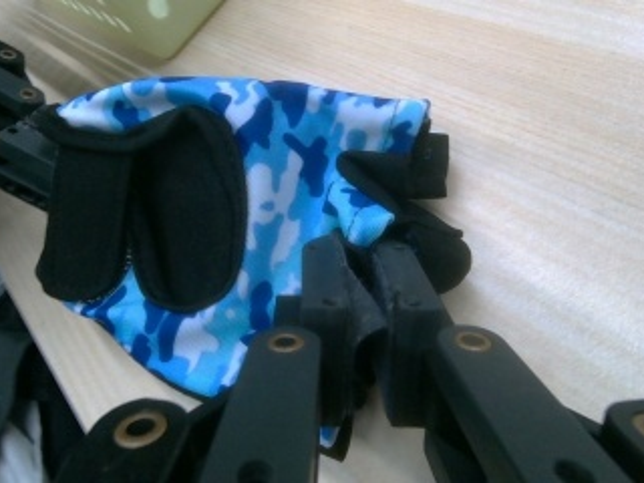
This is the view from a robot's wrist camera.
Of the spot at pixel x=19, y=363 and the spot at pixel x=626, y=178, is the latter farther from the camera?
No
In terms of distance from the camera, by what margin does the spot at pixel x=355, y=53 exceed the spot at pixel x=550, y=59? Use cm. Number only.
3.1
Work out which of the spot at pixel x=180, y=23 and the spot at pixel x=282, y=139 is closer to the camera.
spot at pixel x=282, y=139
